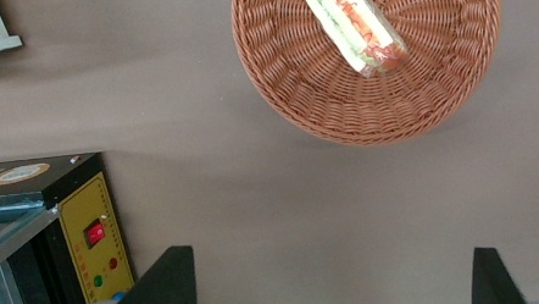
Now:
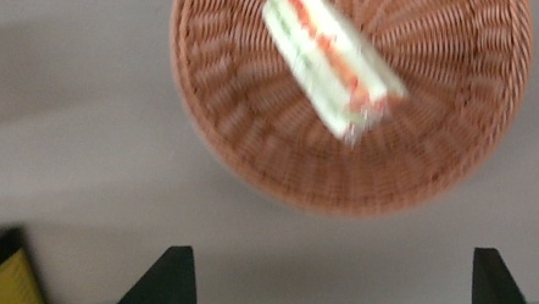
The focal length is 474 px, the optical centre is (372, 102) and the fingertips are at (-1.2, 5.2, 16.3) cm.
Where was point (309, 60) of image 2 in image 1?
[336, 19]
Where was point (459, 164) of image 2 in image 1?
[444, 104]
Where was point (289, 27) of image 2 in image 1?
out of view
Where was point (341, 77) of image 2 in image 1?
[360, 30]
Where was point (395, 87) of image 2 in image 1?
[398, 42]
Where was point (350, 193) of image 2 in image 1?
[361, 129]
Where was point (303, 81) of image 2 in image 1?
[332, 34]
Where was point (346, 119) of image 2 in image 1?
[363, 60]
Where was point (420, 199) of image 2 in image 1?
[414, 131]
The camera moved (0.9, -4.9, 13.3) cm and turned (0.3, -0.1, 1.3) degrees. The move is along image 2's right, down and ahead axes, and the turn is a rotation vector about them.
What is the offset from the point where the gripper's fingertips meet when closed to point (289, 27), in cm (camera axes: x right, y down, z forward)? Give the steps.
Match in image 1: out of view, so can't triangulate
Estimated depth ≈ 36.6 cm
Right of the camera = (x - centre x) × depth / focal length = (289 - 372) × 36.6 / 474 = -6.4 cm
Down from the camera = (y - centre y) × depth / focal length = (27 - 102) × 36.6 / 474 = -5.8 cm
Offset = (right, down, depth) - fingertips = (-6.4, -5.8, 36.6) - (-1.2, 5.2, 16.3) = (-5.2, -11.0, 20.3) cm
Between the fingers? no
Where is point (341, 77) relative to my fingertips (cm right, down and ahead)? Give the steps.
Match in image 1: (360, 30)
Lens distortion: small
Corrected for the turn = (360, 30) rotated by (-0.3, 0.1, -1.3) degrees = (359, 33)
Parallax in y = 33 - 77 = -44 px
Pixels from centre = 33 - 102 = -69 px
Depth = (focal length × move down - pixels from centre × move ahead) / parallax = (474 × (-4.9) - (-69) × 13.3) / (-44) = (-2322.6 - (-917.7)) / (-44) = -1404.9 / (-44) = 31.9 cm
Right of the camera = (x - centre x) × depth / focal length = (341 - 372) × 31.9 / 474 = -2.1 cm
Down from the camera = (y - centre y) × depth / focal length = (77 - 102) × 31.9 / 474 = -1.7 cm
Offset = (right, down, depth) - fingertips = (-2.1, -1.7, 31.9) - (-1.2, 5.2, 16.3) = (-0.9, -6.9, 15.6) cm
Between the fingers? no
